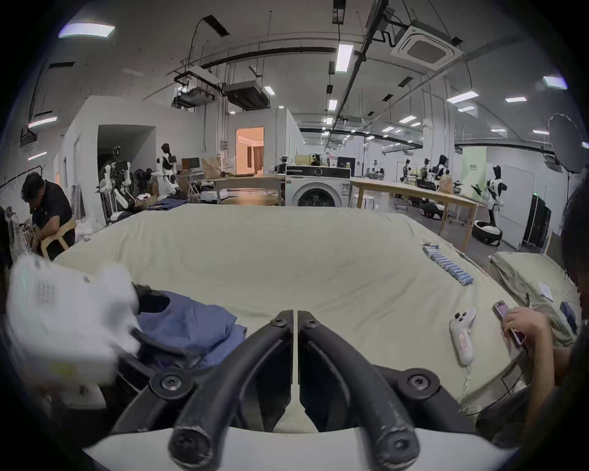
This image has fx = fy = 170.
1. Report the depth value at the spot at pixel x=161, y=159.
2821 millimetres.
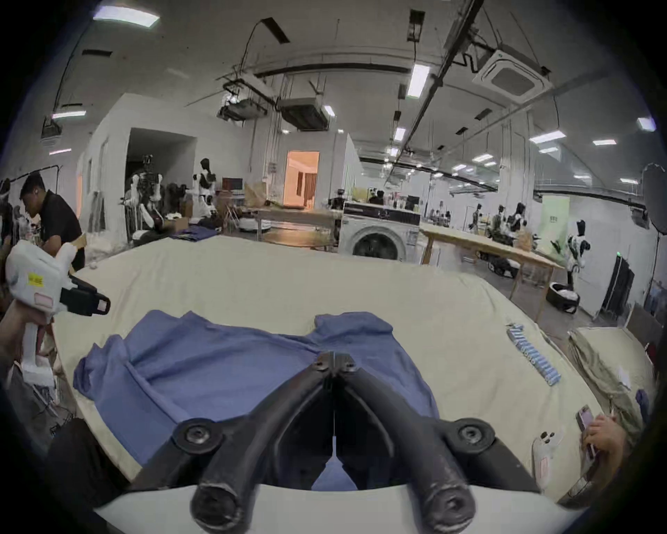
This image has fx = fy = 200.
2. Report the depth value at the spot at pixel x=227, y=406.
214 millimetres.
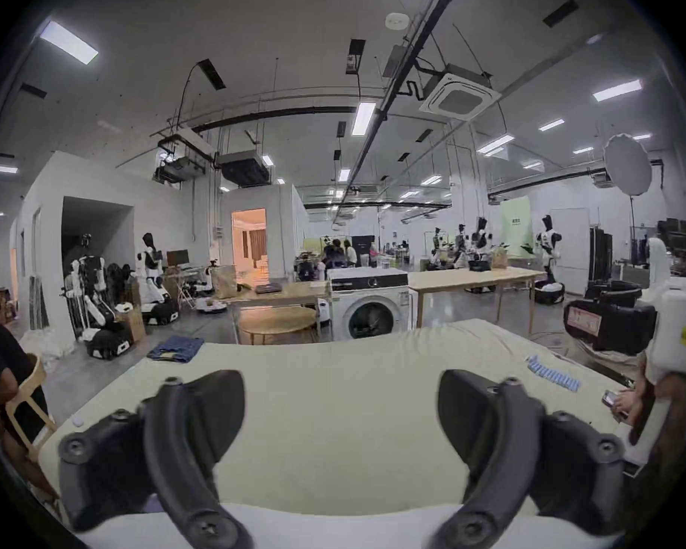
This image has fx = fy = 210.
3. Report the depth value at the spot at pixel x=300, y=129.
6083 millimetres.
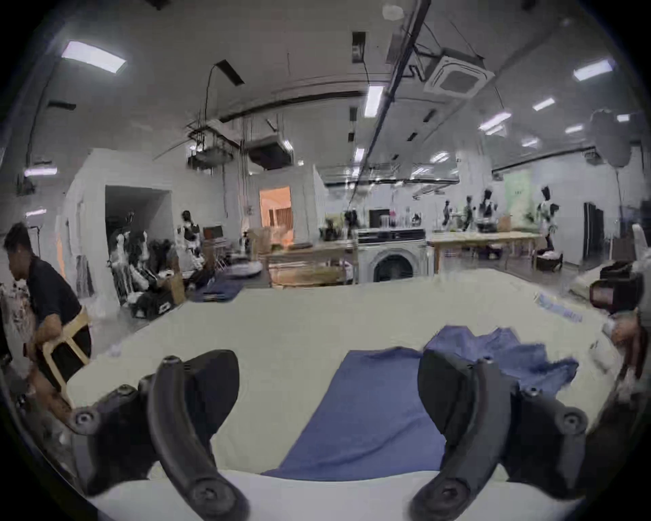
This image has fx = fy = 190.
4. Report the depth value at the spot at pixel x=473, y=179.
4790 millimetres.
